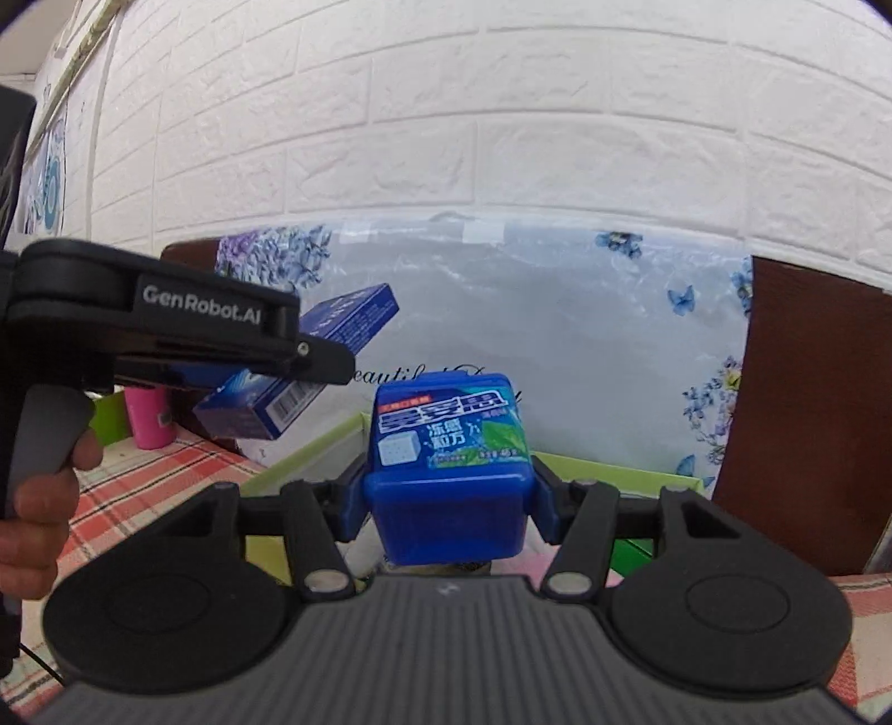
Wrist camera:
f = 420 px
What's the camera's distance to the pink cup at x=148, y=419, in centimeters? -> 43.4 centimeters.
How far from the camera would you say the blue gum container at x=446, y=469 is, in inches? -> 4.4 inches.
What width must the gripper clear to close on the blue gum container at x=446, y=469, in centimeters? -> 4.7 centimeters.
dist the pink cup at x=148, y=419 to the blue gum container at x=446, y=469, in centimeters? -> 50.6 centimeters.
